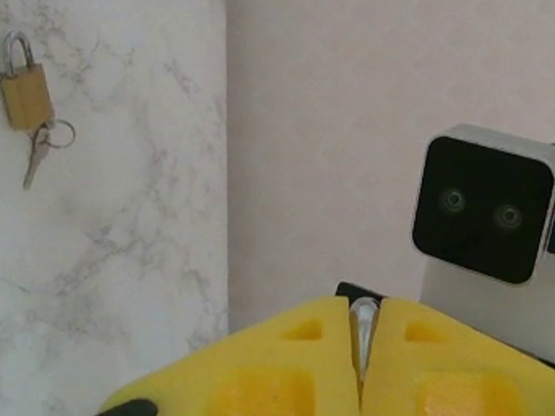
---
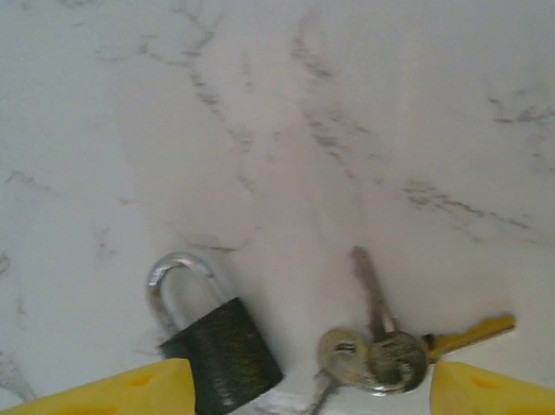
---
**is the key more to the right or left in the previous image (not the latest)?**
left

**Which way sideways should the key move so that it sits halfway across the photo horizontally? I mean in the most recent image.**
left

